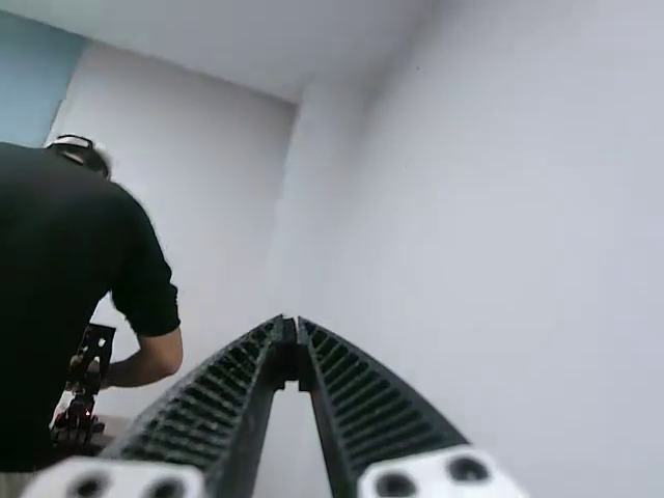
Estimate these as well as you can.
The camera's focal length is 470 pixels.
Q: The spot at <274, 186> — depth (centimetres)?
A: The depth is 51.9 centimetres.
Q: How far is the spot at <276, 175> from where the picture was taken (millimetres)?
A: 522 millimetres, roughly.
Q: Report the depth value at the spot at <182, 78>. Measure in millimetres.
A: Somewhere near 518 millimetres.
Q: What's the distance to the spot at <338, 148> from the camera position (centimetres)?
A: 47.5 centimetres.
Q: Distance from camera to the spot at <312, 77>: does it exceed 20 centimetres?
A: Yes
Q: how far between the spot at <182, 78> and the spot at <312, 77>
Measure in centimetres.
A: Straight line: 15.3 centimetres.
